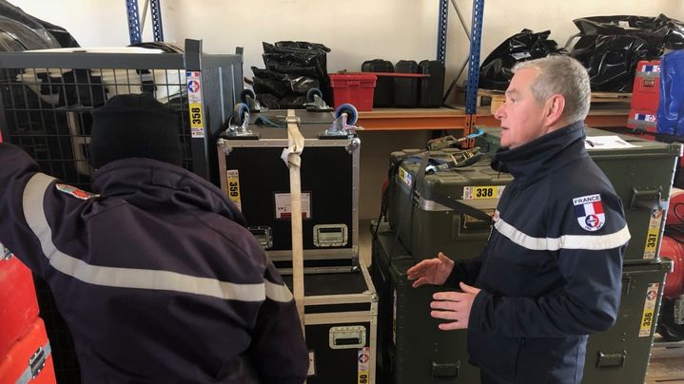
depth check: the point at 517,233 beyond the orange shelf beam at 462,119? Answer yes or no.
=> No.
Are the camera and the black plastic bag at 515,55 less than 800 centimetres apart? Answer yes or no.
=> Yes.
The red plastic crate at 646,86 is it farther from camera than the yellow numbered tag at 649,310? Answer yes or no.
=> Yes.
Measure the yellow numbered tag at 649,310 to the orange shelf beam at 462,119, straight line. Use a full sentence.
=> Between the yellow numbered tag at 649,310 and the orange shelf beam at 462,119, the distance is 1935 millimetres.
